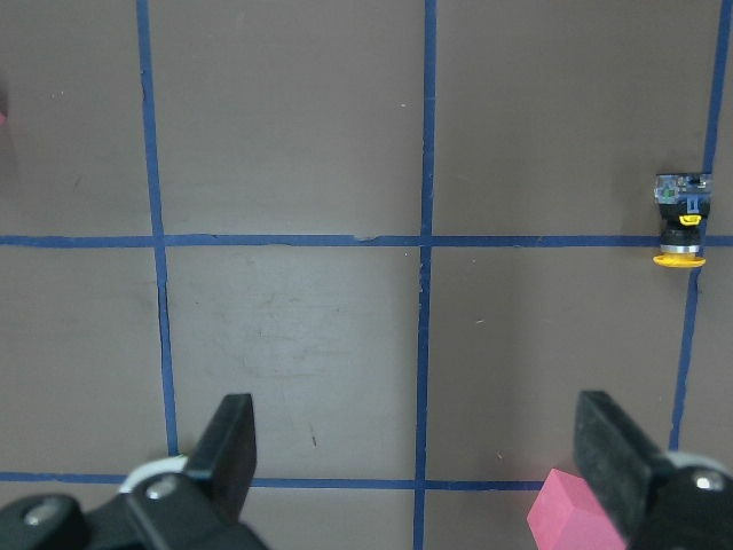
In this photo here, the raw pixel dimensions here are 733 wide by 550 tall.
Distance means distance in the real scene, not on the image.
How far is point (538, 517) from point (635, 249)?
0.26 m

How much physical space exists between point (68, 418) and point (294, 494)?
229 millimetres

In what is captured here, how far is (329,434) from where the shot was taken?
50.8 centimetres

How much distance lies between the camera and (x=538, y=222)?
466 millimetres

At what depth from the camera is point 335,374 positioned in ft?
1.63

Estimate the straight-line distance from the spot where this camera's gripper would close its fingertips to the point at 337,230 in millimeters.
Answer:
324

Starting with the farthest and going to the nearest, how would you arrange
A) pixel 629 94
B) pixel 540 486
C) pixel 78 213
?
pixel 540 486, pixel 78 213, pixel 629 94

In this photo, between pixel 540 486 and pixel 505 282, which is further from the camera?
pixel 540 486

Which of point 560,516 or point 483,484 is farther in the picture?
point 483,484

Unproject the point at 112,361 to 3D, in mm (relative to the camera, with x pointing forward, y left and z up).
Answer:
(499, 245, -82)

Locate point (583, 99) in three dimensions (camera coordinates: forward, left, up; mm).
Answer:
(445, -173, 145)

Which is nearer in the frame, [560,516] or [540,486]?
[560,516]

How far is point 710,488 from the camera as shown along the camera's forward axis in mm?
95

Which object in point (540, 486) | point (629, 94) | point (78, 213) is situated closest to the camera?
point (629, 94)

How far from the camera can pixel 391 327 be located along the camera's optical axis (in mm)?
487

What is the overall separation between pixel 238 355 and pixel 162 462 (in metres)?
0.14

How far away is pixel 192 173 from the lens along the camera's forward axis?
0.46 m

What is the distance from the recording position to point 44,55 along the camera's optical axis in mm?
448

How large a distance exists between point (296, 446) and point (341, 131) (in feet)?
0.97

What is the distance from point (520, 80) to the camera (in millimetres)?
443

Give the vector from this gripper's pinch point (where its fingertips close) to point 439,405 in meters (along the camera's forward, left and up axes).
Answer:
(0.341, -0.048, -0.084)

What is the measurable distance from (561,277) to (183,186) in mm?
342

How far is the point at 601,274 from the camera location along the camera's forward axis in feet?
1.55

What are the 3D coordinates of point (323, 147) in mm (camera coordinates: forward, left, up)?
(458, 45, 108)

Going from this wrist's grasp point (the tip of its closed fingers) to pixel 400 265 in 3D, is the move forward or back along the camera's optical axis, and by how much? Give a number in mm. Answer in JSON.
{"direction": "forward", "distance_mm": 317}

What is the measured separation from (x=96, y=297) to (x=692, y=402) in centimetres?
55.6

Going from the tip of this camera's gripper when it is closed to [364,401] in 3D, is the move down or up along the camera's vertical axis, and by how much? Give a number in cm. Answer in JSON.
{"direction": "down", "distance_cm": 8.1}
